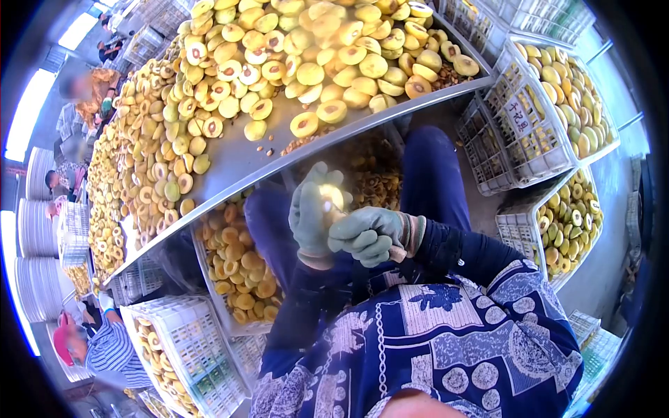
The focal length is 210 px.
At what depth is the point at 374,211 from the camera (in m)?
0.279

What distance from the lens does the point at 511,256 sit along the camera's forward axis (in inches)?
8.81

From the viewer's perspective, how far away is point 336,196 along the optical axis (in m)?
0.331

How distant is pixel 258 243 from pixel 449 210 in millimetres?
401

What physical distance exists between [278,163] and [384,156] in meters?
0.373

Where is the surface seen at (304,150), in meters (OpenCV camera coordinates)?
(-0.047, -0.115, 0.424)

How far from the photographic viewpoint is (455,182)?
1.177 feet

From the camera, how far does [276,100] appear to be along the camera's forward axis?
1.708 feet

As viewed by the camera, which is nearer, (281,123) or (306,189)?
(306,189)

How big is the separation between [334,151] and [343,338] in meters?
0.591

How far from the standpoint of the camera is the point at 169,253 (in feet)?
2.765

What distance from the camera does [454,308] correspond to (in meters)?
0.213

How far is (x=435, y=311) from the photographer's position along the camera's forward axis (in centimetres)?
21.2

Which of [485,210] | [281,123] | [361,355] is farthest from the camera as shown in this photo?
[485,210]

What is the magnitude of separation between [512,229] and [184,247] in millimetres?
1459

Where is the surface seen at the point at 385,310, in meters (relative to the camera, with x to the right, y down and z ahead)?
(0.076, 0.135, 0.250)

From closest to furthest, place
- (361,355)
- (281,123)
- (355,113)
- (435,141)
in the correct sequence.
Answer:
(361,355)
(435,141)
(355,113)
(281,123)

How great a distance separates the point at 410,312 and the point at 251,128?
517 mm

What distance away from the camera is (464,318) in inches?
7.51

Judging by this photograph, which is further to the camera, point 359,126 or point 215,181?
point 215,181

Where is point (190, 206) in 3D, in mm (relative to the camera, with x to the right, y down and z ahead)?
(-398, -2, 526)

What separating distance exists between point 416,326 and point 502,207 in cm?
79.6

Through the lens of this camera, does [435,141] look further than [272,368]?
Yes
